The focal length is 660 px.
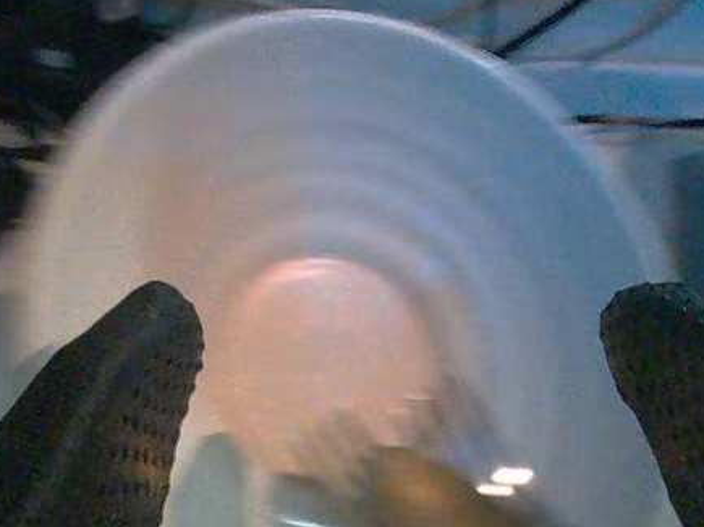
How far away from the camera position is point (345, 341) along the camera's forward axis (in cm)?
21.1

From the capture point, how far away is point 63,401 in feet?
0.225

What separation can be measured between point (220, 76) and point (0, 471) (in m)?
0.146

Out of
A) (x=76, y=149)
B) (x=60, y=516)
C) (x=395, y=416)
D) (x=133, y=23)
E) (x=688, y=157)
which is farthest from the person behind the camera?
(x=133, y=23)

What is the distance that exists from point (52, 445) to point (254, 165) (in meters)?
0.149

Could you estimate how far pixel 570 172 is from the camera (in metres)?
0.204

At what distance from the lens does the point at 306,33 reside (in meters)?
0.194

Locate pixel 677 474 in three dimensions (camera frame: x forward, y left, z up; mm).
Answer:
(84, -42, -27)

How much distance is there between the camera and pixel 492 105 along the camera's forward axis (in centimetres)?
20.7

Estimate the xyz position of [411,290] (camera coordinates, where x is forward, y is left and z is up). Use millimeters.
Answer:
(221, -20, -9)

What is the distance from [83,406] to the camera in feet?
0.222

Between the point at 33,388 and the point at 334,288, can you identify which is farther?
the point at 334,288

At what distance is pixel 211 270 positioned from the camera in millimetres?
201

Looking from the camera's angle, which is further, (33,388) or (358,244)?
(358,244)

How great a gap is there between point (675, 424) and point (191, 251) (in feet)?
0.472

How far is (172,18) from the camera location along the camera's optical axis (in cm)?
54.6

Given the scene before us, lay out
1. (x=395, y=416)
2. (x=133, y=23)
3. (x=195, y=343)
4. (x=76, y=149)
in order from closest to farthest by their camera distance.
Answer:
(x=195, y=343), (x=76, y=149), (x=395, y=416), (x=133, y=23)

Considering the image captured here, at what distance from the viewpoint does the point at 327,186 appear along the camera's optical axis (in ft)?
0.711

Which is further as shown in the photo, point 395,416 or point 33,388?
point 395,416

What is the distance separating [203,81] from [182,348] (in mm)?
112

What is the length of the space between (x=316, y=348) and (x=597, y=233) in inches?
3.67

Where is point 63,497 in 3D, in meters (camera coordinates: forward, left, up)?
(0.062, 0.027, -0.022)

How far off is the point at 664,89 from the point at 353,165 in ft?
1.002
